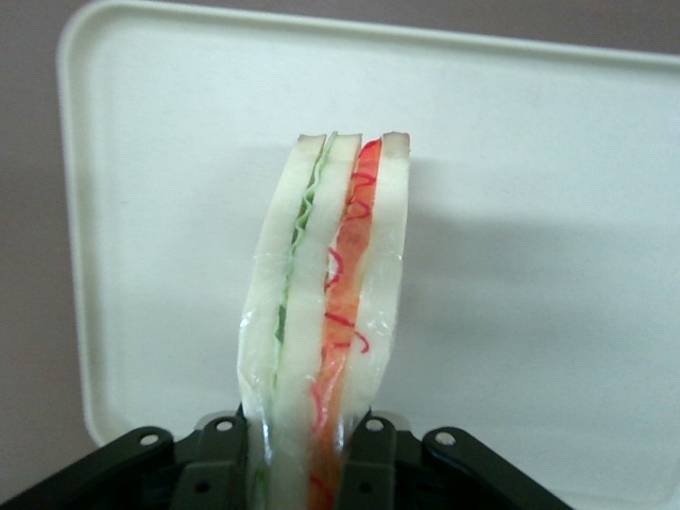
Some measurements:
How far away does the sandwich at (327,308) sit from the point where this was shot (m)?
Approx. 0.120 m.
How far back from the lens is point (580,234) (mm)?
Approx. 210 mm.
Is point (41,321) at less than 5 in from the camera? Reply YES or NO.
NO.
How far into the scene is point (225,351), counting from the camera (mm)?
Approx. 245 mm.
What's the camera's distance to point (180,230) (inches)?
Approx. 9.0 in.
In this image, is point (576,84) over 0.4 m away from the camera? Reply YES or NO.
NO.
